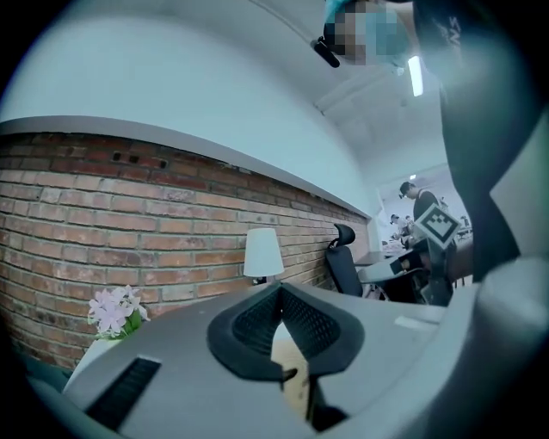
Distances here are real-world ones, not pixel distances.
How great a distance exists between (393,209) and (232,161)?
425.9 cm

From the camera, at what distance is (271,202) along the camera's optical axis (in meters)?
0.729

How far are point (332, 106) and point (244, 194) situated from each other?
1935 millimetres

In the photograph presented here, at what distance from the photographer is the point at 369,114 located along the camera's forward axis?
5.026ft

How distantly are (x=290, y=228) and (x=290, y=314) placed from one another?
2.329ft

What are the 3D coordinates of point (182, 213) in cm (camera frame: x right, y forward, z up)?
(-34.0, 42.6, 2.1)

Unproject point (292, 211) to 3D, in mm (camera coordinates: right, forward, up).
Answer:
(114, 833, 53)

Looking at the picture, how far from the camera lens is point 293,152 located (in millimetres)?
731

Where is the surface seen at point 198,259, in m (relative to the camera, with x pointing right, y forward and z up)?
(-0.281, 0.430, -0.147)

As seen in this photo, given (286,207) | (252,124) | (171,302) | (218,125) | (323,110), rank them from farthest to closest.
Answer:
1. (323,110)
2. (286,207)
3. (252,124)
4. (218,125)
5. (171,302)

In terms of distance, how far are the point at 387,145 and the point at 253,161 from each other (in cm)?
310.7

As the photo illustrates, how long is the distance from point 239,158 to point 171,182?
29.2 cm

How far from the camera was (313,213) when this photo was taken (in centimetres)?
100.4

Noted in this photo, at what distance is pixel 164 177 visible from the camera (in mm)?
398

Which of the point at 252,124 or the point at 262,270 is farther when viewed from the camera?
the point at 252,124

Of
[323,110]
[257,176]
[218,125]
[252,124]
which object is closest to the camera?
[218,125]

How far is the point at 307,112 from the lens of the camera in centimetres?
112.4

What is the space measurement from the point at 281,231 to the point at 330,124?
1.951 m

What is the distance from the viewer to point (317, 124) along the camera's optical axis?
1.209 m

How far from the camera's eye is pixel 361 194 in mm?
1896

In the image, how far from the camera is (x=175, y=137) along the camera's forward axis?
0.346 metres

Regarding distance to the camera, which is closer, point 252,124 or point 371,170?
point 252,124

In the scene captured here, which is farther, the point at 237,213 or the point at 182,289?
the point at 237,213
